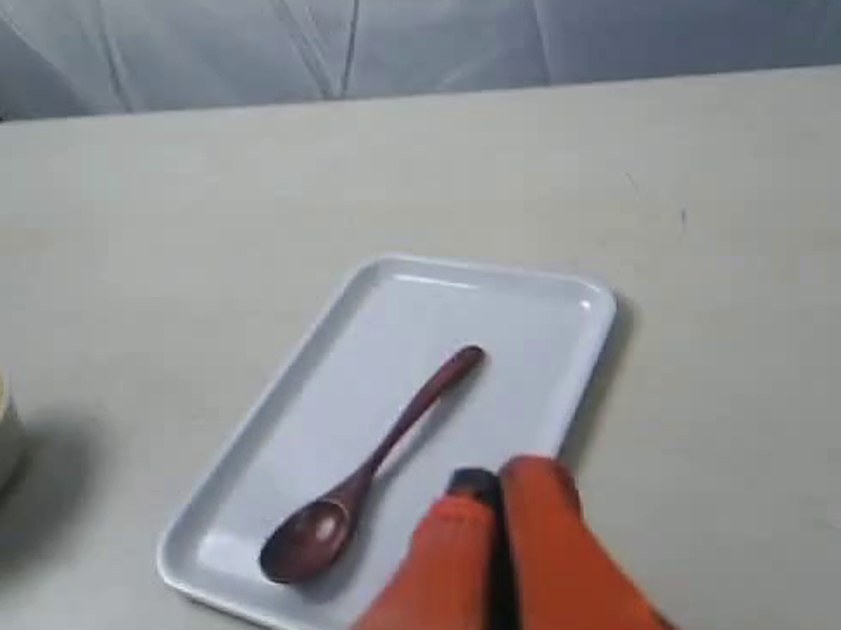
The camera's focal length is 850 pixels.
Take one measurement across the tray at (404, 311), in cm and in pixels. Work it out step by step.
Real size: about 26.4 cm
Opposite edges: (262, 624), (522, 271)
Size in the image = sqrt((522 - 262)^2 + (624 - 271)^2) = 438 px
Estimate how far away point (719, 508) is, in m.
0.420
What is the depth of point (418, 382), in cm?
52.4
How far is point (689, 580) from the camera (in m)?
0.398
